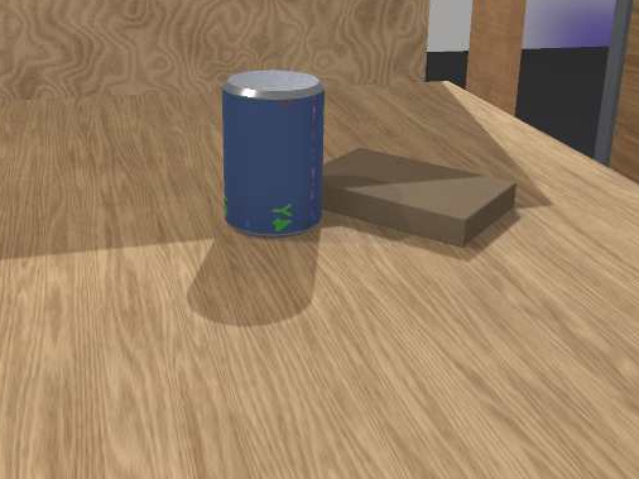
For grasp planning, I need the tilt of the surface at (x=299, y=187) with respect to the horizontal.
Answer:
90 deg
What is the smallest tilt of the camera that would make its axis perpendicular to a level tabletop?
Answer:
66 deg
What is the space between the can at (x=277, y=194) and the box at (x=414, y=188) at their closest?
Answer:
4 millimetres
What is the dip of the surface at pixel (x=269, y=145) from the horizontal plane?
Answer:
90 deg
